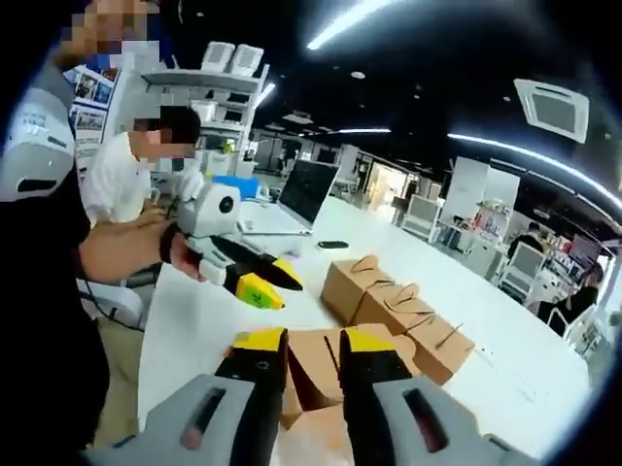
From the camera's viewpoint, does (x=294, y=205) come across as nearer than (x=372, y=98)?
Yes

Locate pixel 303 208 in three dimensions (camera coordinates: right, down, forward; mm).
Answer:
(-39, -99, 781)

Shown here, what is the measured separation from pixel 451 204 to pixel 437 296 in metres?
4.636

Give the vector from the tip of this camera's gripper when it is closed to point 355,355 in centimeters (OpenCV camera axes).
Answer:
(0.7, 0.0, -4.8)

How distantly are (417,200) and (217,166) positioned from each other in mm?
2469

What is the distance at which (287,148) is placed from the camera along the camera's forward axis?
539.6 centimetres

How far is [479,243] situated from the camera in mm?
2220

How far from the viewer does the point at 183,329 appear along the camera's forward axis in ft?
0.754

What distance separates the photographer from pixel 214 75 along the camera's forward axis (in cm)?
139.1

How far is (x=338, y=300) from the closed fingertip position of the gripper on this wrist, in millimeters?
244

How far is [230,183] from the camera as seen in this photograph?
41.14 inches

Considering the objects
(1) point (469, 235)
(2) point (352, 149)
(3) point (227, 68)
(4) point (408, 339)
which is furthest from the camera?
(2) point (352, 149)

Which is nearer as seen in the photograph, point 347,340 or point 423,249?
point 347,340

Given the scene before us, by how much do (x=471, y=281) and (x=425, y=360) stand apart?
70.4 cm

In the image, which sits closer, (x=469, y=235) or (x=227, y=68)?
(x=227, y=68)

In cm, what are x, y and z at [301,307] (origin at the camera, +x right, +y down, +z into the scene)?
(-2.2, 13.6, 36.4)

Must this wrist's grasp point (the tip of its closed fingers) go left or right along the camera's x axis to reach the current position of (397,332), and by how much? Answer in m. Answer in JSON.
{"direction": "right", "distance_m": 0.105}

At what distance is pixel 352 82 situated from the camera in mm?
2690

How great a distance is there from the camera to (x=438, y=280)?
61.0cm

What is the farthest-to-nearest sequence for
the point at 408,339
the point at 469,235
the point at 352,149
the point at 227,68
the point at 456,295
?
the point at 352,149 > the point at 469,235 > the point at 227,68 > the point at 456,295 > the point at 408,339

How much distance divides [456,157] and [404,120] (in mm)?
1784

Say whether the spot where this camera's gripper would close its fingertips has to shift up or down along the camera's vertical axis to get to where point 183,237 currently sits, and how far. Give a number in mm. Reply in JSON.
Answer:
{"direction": "up", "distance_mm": 51}

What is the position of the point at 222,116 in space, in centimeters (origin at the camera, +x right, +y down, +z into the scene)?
(-143.5, -185.0, 259.0)

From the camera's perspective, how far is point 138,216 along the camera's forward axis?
564 millimetres

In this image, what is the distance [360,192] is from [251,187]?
15.209ft

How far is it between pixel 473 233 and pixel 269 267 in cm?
331.5

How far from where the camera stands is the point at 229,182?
1.041m
